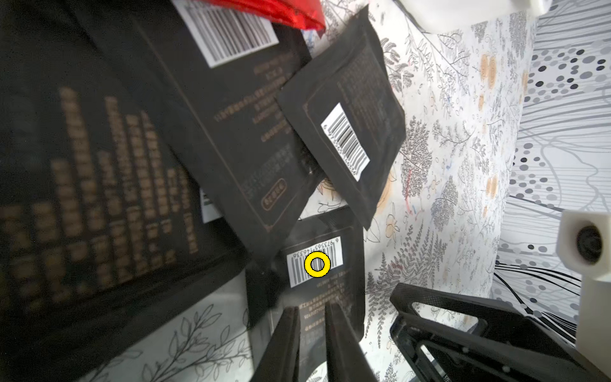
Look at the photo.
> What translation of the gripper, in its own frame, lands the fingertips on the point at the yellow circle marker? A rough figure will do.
Approximately 1 cm to the right, 0 cm up and 3 cm forward.
